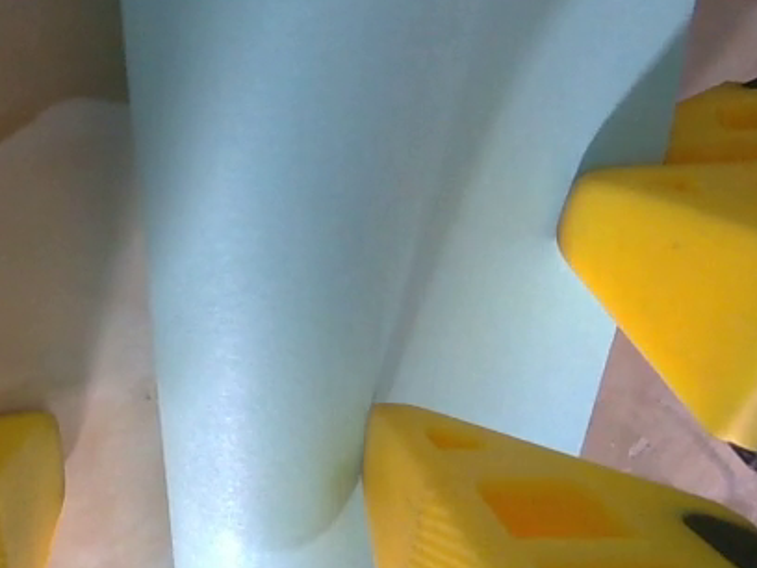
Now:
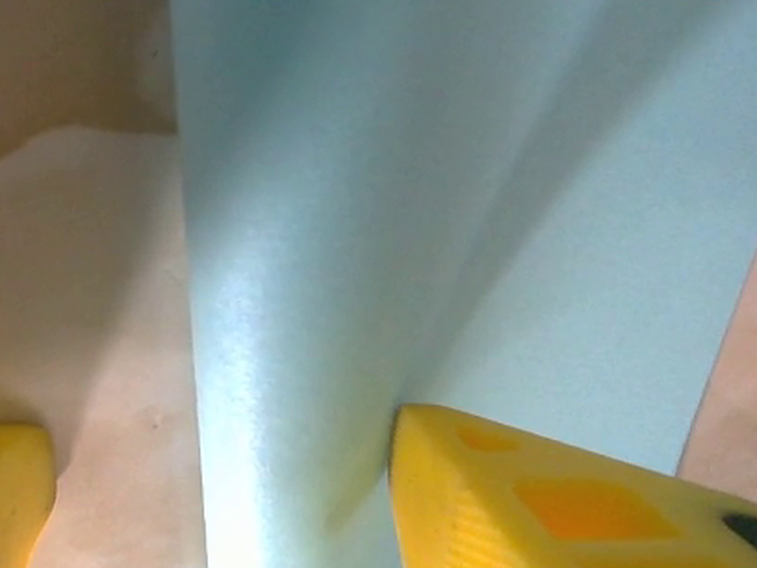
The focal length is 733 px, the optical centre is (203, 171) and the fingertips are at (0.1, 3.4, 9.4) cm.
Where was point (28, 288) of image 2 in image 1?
[35, 266]
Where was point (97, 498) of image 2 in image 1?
[99, 481]
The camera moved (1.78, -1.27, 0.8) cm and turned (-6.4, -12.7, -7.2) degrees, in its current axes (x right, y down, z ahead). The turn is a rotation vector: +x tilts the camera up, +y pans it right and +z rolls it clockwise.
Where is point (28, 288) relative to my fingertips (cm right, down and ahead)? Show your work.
Match in image 1: (35, 266)
Lens distortion: small
Corrected for the turn = (35, 266) rotated by (6.4, 12.7, 7.2) degrees = (196, 171)
Parallax in x = 196 - 28 = 168 px
Pixels from centre = 196 - 203 = -7 px
Depth = (focal length * move right - pixels from centre * move ahead) / parallax = (733 * 1.78 - (-7) * 0.8) / 168 = (1304.74 - (-5.6)) / 168 = 1310.34 / 168 = 7.8 cm
Right of the camera = (x - centre x) * depth / focal length = (28 - 203) * 7.8 / 733 = -1.9 cm
Down from the camera = (y - centre y) * depth / focal length = (288 - 171) * 7.8 / 733 = 1.2 cm
Offset = (right, down, depth) - fingertips = (-1.9, 1.2, 7.8) - (0.1, 3.4, 9.4) = (-2.0, -2.2, -1.6) cm
Between the fingers? no
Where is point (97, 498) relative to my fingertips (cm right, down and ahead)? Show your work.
Match in image 1: (99, 481)
Lens distortion: small
Corrected for the turn = (99, 481) rotated by (6.4, 12.7, 7.2) degrees = (232, 381)
Parallax in x = 232 - 97 = 135 px
Pixels from centre = 232 - 203 = 29 px
Depth = (focal length * move right - pixels from centre * move ahead) / parallax = (733 * 1.78 - 29 * 0.8) / 135 = (1304.74 - 23.2) / 135 = 1281.54 / 135 = 9.5 cm
Right of the camera = (x - centre x) * depth / focal length = (97 - 203) * 9.5 / 733 = -1.4 cm
Down from the camera = (y - centre y) * depth / focal length = (498 - 171) * 9.5 / 733 = 4.2 cm
Offset = (right, down, depth) - fingertips = (-1.4, 4.2, 9.5) - (0.1, 3.4, 9.4) = (-1.5, 0.8, 0.1) cm
Between the fingers? yes
